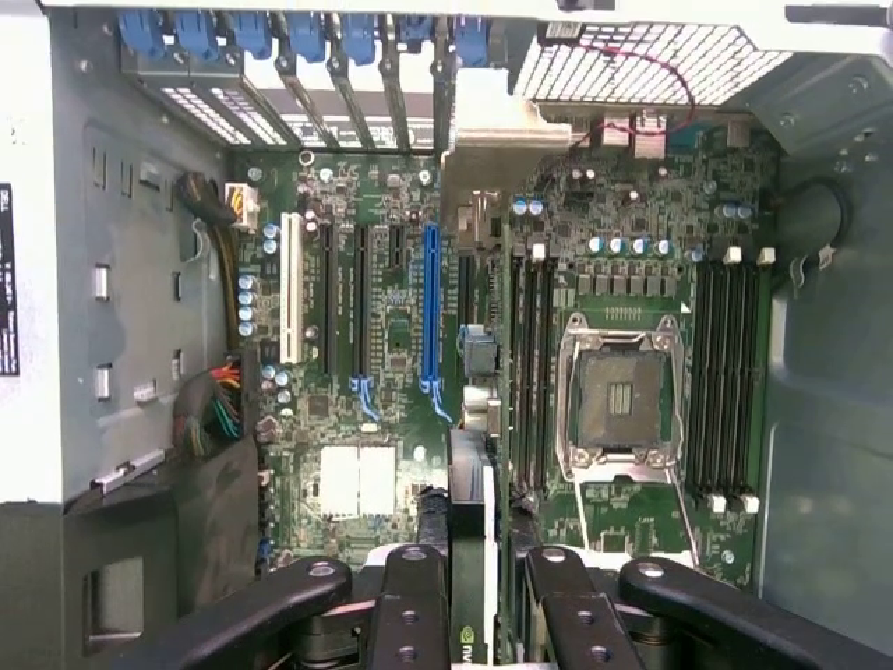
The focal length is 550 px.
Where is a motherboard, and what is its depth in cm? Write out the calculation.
Position in the image: (370, 303)
Endpoints: (241, 332), (765, 357)
Apparent size = sqrt((765 - 241)^2 + (357 - 332)^2) = 525 px
Physical size: about 31.5 cm
Depth = focal length * physical size / apparent size = 550 * 31.5 / 525 = 33.0 cm
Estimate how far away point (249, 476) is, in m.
0.295
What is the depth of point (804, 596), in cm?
29.9
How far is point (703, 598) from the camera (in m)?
0.089
